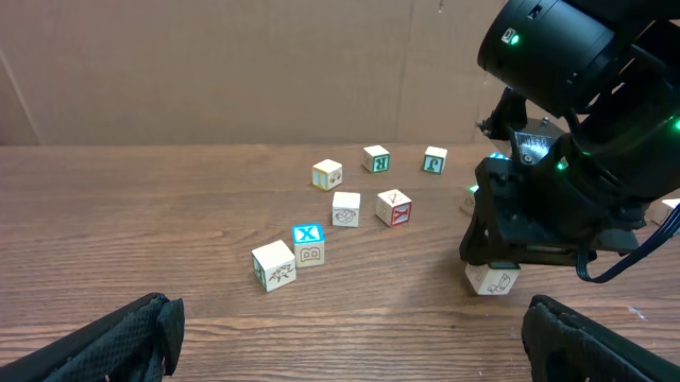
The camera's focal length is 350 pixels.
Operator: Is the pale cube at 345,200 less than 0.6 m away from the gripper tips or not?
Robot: Yes.
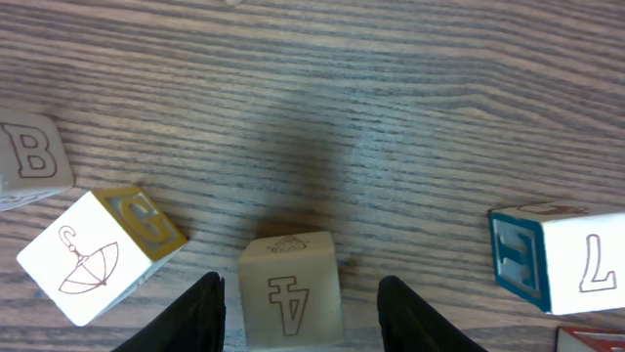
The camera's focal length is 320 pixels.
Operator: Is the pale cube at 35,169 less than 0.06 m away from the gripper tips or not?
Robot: No.
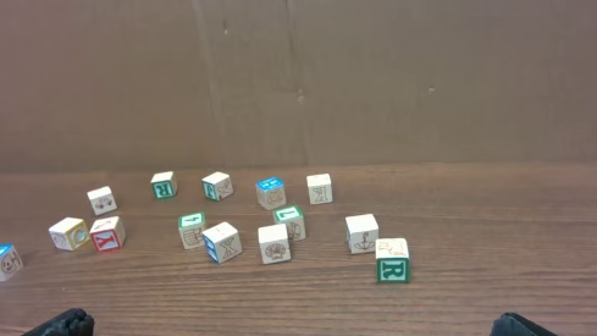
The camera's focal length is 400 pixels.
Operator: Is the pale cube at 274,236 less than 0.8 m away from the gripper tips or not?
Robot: Yes.
